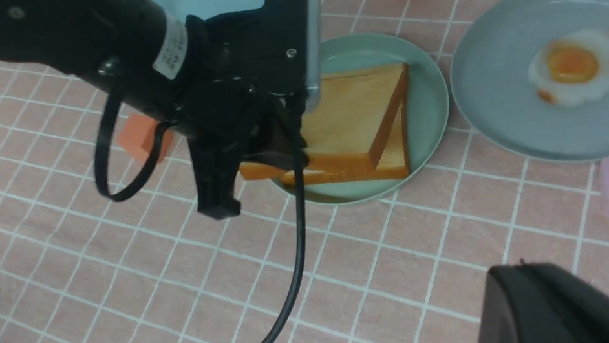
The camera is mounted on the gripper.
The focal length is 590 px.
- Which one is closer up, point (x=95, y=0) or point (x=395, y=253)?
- Point (x=95, y=0)
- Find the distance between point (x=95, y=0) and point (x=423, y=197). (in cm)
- 31.5 centimetres
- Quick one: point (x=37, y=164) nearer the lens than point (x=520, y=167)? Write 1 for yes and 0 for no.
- 0
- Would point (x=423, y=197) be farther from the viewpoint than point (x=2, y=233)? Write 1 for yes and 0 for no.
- 0
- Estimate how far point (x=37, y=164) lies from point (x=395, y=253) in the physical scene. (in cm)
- 43.1 centimetres
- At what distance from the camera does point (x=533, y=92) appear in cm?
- 50.8 centimetres
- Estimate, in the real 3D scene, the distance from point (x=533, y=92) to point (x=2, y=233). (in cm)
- 55.6 centimetres
